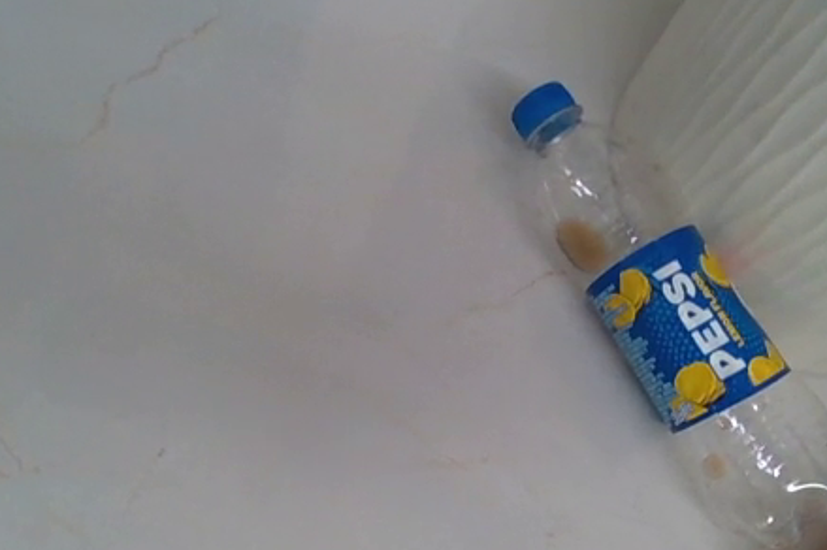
(1) If I drew a straight line from the blue lemon label at pixel column 699, row 355 to the blue-capped Pepsi bottle at pixel column 762, row 449, how long would it be? Roughly is fine.
Solution: Around 4 cm
(2) What's the real length of the blue lemon label at pixel column 699, row 355, longest dimension? Roughly is fine.
Solution: Around 8 cm
(3) How far into the scene is the blue lemon label at pixel column 699, row 355, counting from the camera? Roughly is fine.
Solution: Around 31 cm
(4) With the gripper opened to 10 cm, will the blue lemon label at pixel column 699, row 355 fit between the fingers? Return a boolean.
Solution: True
(5) the blue-capped Pepsi bottle at pixel column 762, row 449 how wide
Roughly is fine.
Solution: Around 5 cm
(6) How far is the blue-capped Pepsi bottle at pixel column 762, row 449 from me, looking through this camera? Roughly is fine.
Solution: Around 30 cm
(7) How long would the blue-capped Pepsi bottle at pixel column 762, row 449 be if I held it up to a ruler? Roughly is fine.
Solution: Around 23 cm
